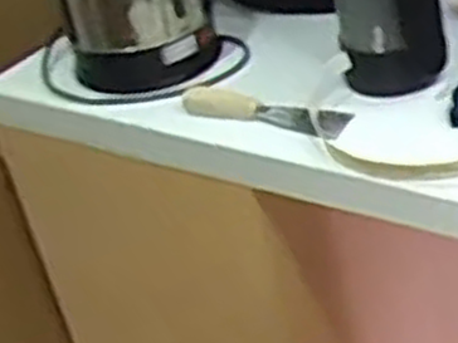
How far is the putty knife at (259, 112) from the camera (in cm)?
95.8
